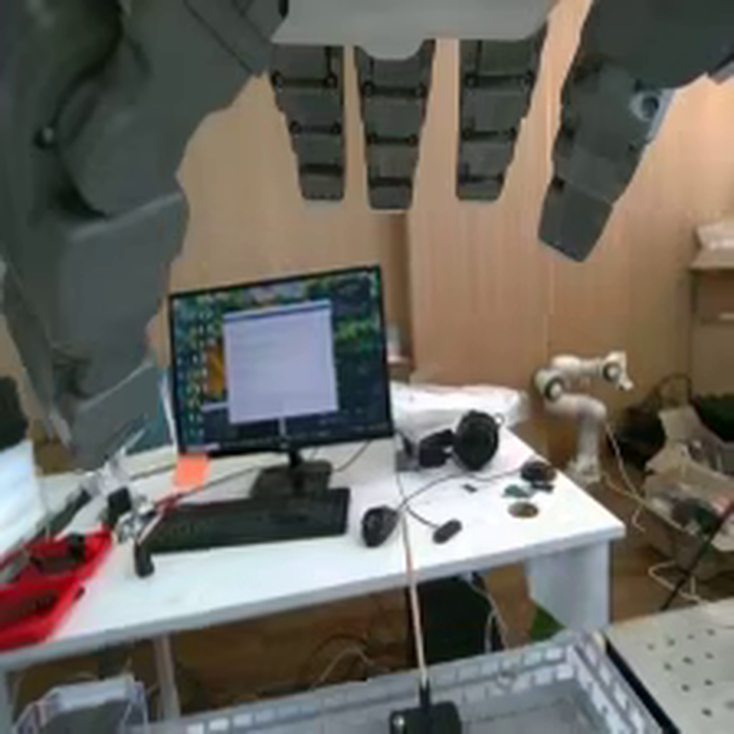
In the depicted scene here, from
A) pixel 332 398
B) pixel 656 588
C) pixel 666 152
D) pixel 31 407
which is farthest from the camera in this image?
pixel 666 152

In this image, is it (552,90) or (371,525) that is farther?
(552,90)

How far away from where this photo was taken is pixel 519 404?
1.276 m

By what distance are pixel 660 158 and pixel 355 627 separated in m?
2.850

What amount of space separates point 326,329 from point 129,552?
1.880 ft

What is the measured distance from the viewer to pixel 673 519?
79.00 inches

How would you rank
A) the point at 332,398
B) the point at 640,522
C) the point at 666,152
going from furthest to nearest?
the point at 666,152, the point at 640,522, the point at 332,398

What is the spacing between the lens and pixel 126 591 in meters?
0.833

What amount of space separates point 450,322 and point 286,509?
6.092 ft

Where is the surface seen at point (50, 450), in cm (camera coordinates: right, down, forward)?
(-179.5, 35.9, 249.0)

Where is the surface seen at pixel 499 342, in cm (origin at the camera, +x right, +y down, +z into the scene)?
(78.2, -10.7, 274.8)

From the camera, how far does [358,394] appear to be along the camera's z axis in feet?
3.653

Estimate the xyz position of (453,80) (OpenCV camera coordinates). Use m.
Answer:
(0.474, -1.242, 2.581)

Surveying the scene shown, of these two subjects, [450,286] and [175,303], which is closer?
[175,303]

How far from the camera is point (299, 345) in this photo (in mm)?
1120

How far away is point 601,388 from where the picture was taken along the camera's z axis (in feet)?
9.747

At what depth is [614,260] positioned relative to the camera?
9.502 feet

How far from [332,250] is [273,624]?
1.606m

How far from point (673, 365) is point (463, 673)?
3.248 metres

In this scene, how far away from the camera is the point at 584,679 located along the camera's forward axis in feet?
1.523

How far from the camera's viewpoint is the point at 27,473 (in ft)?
4.095

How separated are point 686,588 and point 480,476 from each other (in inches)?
57.94
